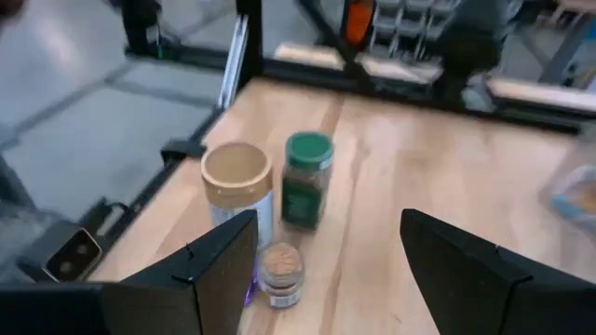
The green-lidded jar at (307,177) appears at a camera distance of 10.9 inches.
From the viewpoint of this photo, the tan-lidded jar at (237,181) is 10.0 inches away.
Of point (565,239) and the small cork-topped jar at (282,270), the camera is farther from point (565,239).
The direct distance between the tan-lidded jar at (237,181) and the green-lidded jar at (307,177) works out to 2.5 inches.
